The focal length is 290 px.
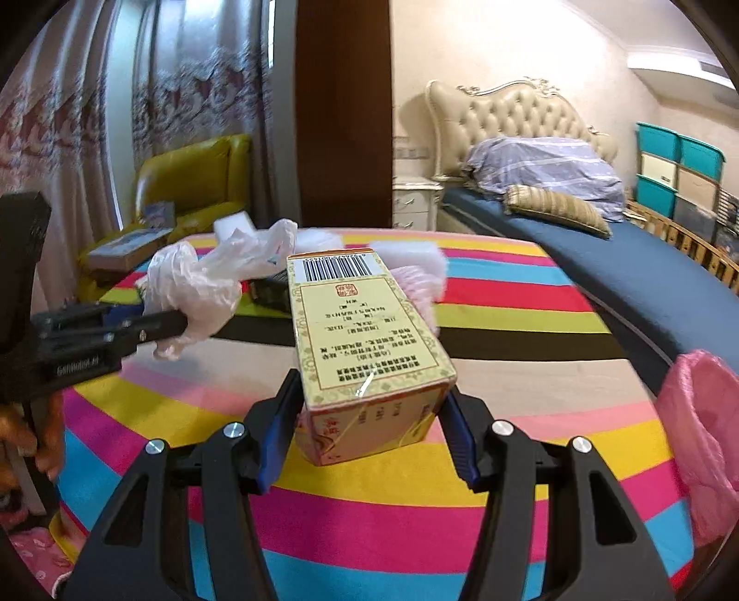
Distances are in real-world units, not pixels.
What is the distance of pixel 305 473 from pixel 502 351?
198mm

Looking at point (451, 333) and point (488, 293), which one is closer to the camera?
point (451, 333)

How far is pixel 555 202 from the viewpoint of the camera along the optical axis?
1061 millimetres

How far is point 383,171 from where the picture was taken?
74.3 centimetres

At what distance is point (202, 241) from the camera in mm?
558

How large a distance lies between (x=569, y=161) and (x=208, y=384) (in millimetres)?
2046

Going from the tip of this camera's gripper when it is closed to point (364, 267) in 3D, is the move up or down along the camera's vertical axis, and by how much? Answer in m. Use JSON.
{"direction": "up", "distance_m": 0.055}

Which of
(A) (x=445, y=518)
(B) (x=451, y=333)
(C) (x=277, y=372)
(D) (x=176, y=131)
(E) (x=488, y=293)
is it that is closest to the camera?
(A) (x=445, y=518)

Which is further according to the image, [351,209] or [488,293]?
[351,209]

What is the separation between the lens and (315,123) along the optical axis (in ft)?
2.13

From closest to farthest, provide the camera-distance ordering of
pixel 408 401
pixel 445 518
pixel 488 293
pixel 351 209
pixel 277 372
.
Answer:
pixel 408 401, pixel 445 518, pixel 277 372, pixel 488 293, pixel 351 209

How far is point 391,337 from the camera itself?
106mm

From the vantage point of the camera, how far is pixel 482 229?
4.567 ft

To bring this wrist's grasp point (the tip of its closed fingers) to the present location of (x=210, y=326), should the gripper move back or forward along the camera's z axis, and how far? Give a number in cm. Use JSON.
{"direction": "forward", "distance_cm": 5.5}

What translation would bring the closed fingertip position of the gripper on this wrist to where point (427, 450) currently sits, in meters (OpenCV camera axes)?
(0.038, 0.060, 0.039)

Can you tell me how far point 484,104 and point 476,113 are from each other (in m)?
0.11

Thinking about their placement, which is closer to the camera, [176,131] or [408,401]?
[408,401]

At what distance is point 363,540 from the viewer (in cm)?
11.8

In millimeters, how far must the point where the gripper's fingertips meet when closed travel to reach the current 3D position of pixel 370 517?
86

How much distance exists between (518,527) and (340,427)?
68 mm

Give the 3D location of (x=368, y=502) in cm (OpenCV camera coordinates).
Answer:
(0.0, 11.7, 13.9)

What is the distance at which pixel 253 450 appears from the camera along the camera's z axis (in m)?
0.07

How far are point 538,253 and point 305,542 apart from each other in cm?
53.4

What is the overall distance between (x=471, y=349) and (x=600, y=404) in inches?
5.48

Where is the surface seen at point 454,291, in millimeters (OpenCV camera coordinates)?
(106, -16, 340)

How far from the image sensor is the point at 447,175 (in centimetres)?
181.5

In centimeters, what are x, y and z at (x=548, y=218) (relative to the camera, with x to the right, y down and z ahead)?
(83.8, -39.8, 109.5)
